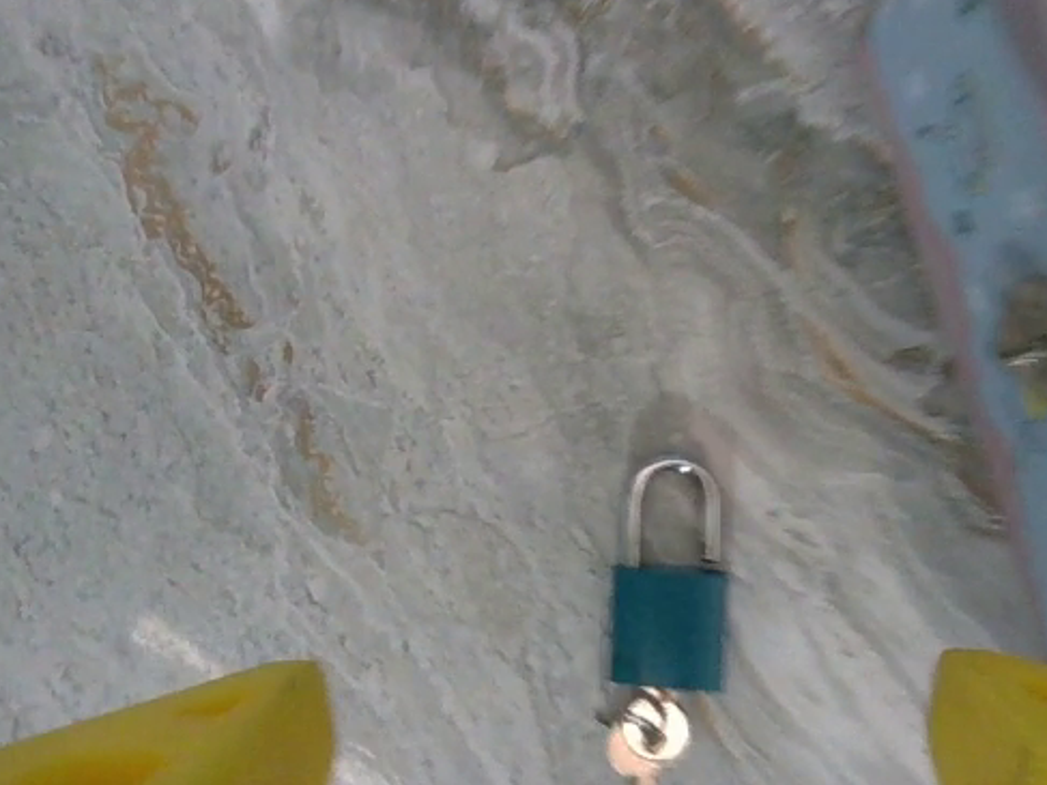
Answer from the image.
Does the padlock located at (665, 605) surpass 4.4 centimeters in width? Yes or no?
no
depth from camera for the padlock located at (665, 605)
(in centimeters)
I'd say 17.5 centimeters.
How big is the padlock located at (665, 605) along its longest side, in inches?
Around 1.9 inches, longest side.
